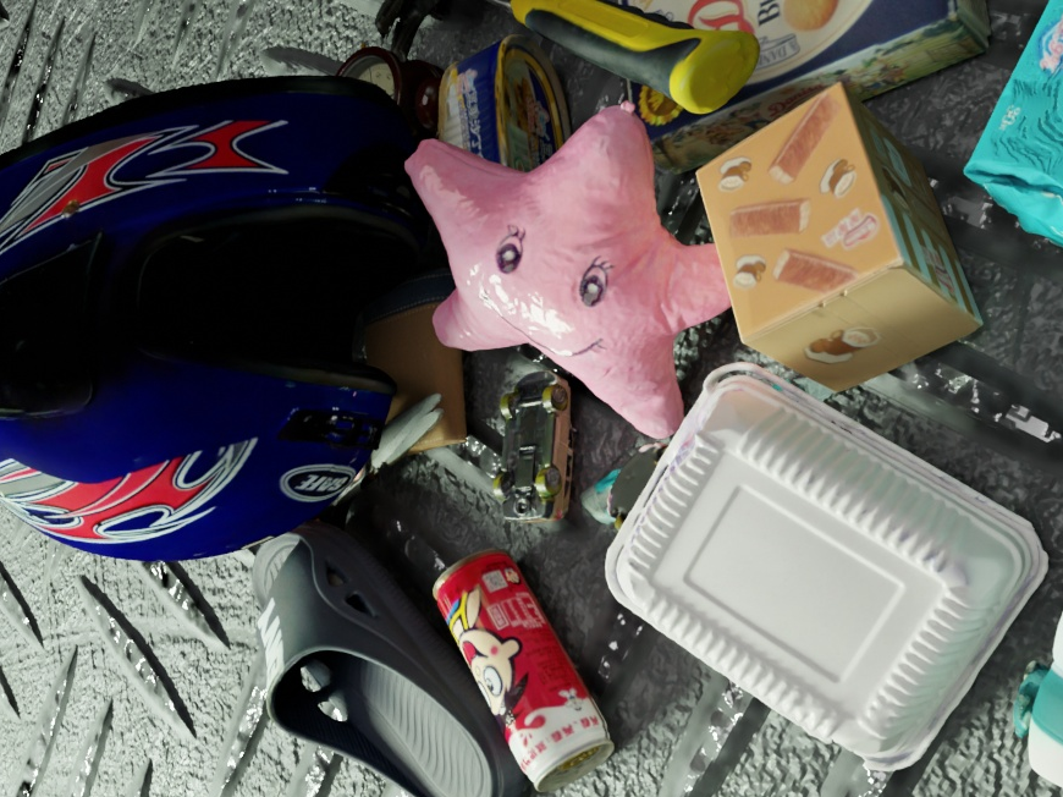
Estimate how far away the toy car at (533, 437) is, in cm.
66.2
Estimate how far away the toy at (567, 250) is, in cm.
58.0
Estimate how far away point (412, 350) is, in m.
0.73
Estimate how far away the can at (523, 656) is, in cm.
64.2
